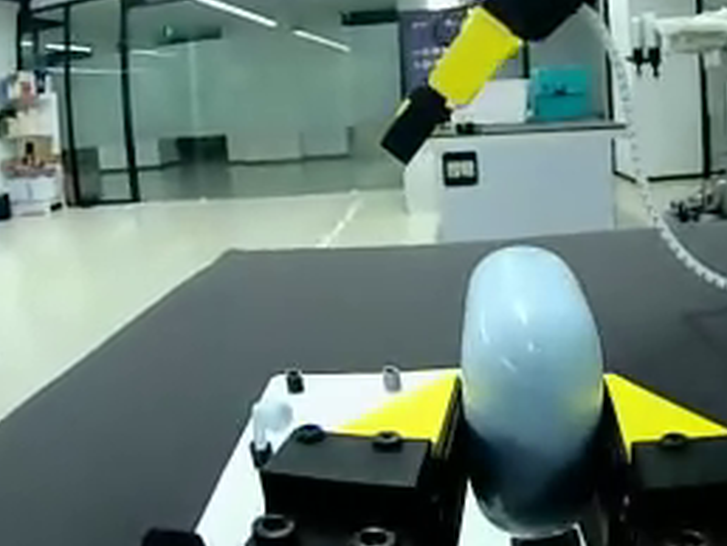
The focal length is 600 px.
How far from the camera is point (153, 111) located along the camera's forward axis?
17.078 feet

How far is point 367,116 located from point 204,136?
153.3cm

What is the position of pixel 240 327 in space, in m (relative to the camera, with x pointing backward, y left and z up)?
(-0.497, 0.105, -0.048)

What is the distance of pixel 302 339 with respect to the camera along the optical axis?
464 mm

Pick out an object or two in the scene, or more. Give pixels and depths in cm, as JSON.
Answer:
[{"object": "pale blue earbud case", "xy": [536, 378], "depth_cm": 9.7}]

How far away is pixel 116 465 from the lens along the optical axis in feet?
0.98

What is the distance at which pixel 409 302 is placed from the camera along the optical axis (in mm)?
517

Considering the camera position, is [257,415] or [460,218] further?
[460,218]

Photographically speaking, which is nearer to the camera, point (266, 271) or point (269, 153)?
point (266, 271)

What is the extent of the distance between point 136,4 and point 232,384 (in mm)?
5766

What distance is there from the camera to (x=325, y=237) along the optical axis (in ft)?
12.01

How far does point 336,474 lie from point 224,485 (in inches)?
8.54

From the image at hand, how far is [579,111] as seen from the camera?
2654 mm

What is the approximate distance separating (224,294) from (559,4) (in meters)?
0.43

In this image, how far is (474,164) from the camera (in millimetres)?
2410

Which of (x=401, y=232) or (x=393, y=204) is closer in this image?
(x=401, y=232)

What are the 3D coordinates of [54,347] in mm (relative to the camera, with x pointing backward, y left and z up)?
(-2262, 1325, -363)

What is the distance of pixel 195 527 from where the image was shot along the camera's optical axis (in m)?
0.25
